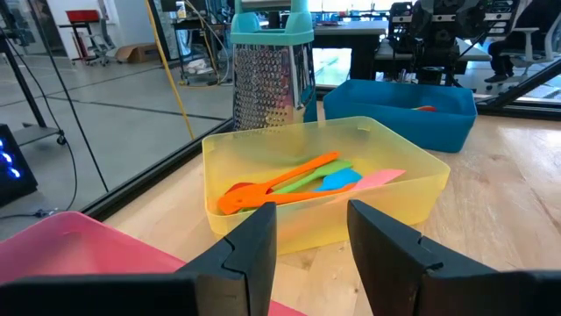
Which one's further back, the spot at pixel x=130, y=109 or the spot at pixel x=120, y=174?
the spot at pixel x=130, y=109
Which one's further back, the spot at pixel x=493, y=76 or the spot at pixel x=329, y=46?
the spot at pixel x=493, y=76
Which one's further back, the spot at pixel x=489, y=154 or the spot at pixel x=407, y=99?
the spot at pixel x=407, y=99
How far into the scene is the spot at pixel x=300, y=199, counting from the camera?
approximately 0.334 m
how far the spot at pixel x=130, y=109 from the spot at pixel x=329, y=46
approximately 3.047 m
